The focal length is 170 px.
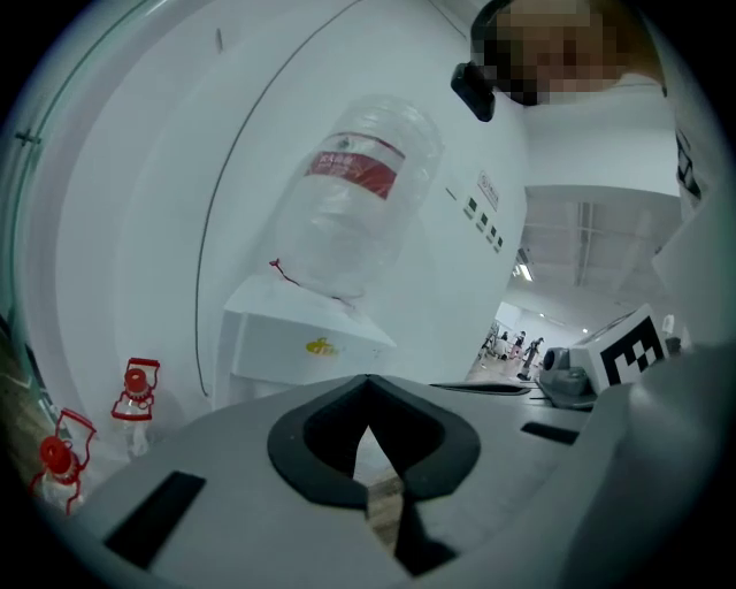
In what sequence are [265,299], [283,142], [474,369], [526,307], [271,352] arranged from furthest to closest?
[526,307] > [474,369] > [283,142] > [265,299] > [271,352]

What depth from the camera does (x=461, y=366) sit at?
1.054 metres

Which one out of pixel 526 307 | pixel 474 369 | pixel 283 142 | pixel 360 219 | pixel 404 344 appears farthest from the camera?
pixel 526 307

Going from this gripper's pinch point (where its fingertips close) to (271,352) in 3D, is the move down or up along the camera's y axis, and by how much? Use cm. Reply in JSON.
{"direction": "down", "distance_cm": 2.8}

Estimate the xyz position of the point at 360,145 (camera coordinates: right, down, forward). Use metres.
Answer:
(-0.009, -0.246, 0.238)

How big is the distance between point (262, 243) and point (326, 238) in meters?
0.244

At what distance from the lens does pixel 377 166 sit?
24.5 centimetres

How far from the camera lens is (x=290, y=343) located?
0.729 ft

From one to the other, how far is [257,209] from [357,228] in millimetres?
295

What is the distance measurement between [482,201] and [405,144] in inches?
30.45

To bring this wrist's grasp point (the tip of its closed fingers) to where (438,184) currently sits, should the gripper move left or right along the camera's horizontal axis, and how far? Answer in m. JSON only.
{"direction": "right", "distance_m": 0.286}

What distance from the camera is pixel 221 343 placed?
7.17 inches

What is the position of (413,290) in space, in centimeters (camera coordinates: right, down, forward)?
(18.7, -1.0, 67.2)

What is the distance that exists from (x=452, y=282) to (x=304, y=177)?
0.744 meters

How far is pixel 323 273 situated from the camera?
0.287 m

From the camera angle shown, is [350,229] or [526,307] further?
[526,307]

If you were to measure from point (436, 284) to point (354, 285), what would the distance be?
1.758 feet

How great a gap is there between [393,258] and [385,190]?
124mm

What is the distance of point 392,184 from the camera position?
0.860 feet

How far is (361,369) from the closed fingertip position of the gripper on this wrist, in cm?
19.7

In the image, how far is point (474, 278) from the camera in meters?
0.861

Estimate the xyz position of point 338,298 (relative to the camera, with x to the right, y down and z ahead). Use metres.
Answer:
(-0.052, 0.011, 0.328)

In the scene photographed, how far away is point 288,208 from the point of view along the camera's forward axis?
0.287 metres

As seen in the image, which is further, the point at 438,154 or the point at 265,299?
the point at 438,154

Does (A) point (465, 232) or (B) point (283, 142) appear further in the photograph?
(A) point (465, 232)

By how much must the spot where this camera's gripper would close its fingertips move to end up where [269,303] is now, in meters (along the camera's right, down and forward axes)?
(-0.148, -0.039, 0.123)

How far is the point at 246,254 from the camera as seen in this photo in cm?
38.1
